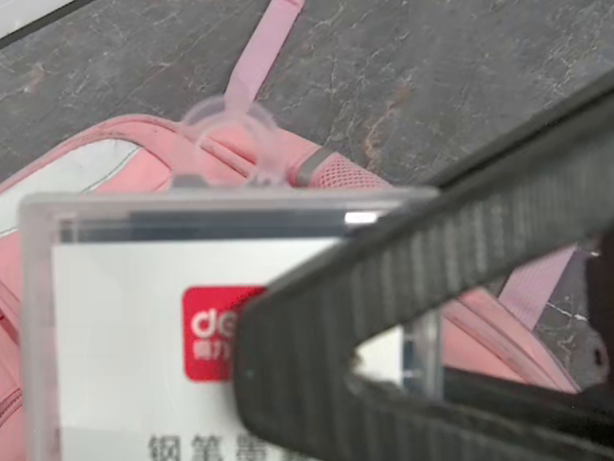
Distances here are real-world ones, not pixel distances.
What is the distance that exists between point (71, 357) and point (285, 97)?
1.467 ft

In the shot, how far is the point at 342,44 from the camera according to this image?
1.806 ft

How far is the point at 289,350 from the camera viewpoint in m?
0.079

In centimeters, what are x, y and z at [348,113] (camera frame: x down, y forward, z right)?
(-8.4, 50.6, 2.8)

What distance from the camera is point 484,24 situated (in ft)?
1.866

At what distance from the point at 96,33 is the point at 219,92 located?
5.34 inches

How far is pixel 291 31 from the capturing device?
56.1 centimetres

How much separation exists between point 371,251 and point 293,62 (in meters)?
0.480

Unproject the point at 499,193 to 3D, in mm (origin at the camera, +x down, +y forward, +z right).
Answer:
(-4, 73, 21)

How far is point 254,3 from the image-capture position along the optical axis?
1.912 feet

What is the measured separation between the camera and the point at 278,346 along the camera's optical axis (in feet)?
0.259

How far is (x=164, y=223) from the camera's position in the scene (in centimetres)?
8.3

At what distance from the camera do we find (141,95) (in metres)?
0.514

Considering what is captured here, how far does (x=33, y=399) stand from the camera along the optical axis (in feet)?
0.270

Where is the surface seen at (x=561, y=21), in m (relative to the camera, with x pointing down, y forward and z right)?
(-0.163, 0.571, 0.208)

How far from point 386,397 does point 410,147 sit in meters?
0.420
